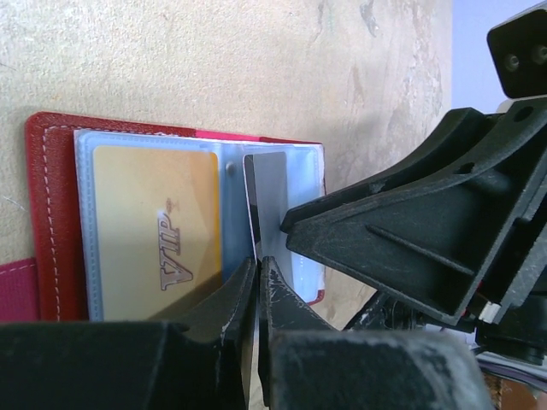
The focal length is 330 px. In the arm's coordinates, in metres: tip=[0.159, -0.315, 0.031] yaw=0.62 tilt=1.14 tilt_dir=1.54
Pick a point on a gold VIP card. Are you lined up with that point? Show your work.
Gold VIP card: at (154, 222)
Where the gripper would land if lowered straight down: (227, 258)
Offset right in the image ≈ -0.045 m
Offset up in the image ≈ 0.020 m
Image right, in the arm's axes = (cos(yaw), sin(yaw)) = (cos(0.62), sin(0.62)) = (0.814, 0.581)
Image up, in the arm's axes = (-sin(yaw), cos(yaw)) = (-0.581, 0.814)
Move = offset right × image right + offset up × image up = -0.045 × (0.814, 0.581) + 0.020 × (-0.581, 0.814) = (-0.048, -0.010) m
Target = tip + move = (0.159, -0.315) + (-0.048, -0.010) = (0.111, -0.325) m
Distance to move = √((-0.048)² + (-0.010)²) = 0.049 m
Lined up (within 0.02 m)? 0.049 ≥ 0.02, so no
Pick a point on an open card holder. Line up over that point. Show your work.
Open card holder: at (53, 213)
Where the gripper would land if lowered straight down: (227, 258)
Offset right in the image ≈ -0.076 m
Offset up in the image ≈ 0.023 m
Image right, in the arm's axes = (cos(yaw), sin(yaw)) = (cos(0.62), sin(0.62)) = (0.814, 0.581)
Image up, in the arm's axes = (-sin(yaw), cos(yaw)) = (-0.581, 0.814)
Move = offset right × image right + offset up × image up = -0.076 × (0.814, 0.581) + 0.023 × (-0.581, 0.814) = (-0.075, -0.025) m
Target = tip + move = (0.159, -0.315) + (-0.075, -0.025) = (0.084, -0.340) m
Distance to move = √((-0.075)² + (-0.025)²) = 0.079 m
Lined up before the move (within 0.02 m)? 0.079 ≥ 0.02, so no
